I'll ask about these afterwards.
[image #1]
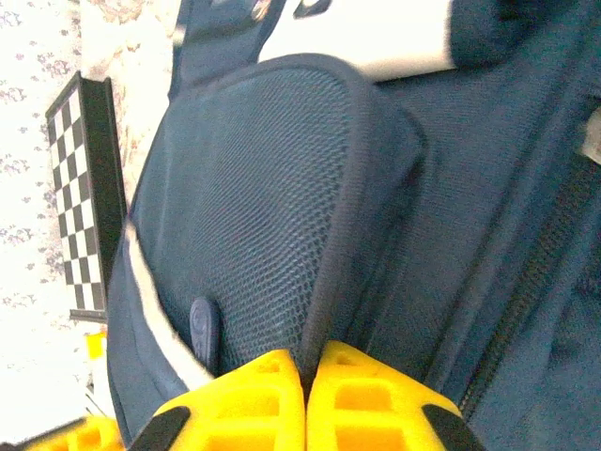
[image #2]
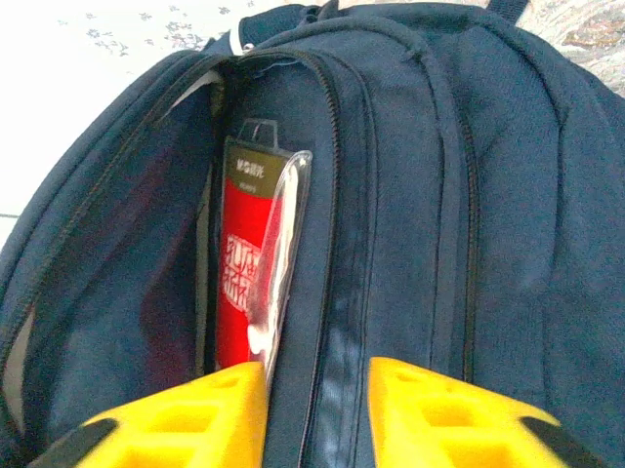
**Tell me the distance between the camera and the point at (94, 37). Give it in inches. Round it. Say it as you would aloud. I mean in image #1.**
Twenty-two inches

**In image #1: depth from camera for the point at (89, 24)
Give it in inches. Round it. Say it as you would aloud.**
Twenty-three inches

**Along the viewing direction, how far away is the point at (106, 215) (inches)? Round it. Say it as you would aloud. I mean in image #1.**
Twenty inches

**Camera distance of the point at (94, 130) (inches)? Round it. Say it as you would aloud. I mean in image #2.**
Four inches

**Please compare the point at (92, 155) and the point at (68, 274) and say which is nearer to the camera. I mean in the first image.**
The point at (92, 155)

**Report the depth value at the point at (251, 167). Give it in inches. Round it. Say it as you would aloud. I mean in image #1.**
Four inches

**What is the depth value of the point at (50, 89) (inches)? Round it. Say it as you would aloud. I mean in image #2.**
Nineteen inches

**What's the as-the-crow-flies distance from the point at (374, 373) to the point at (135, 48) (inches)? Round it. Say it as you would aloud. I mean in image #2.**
Twenty inches

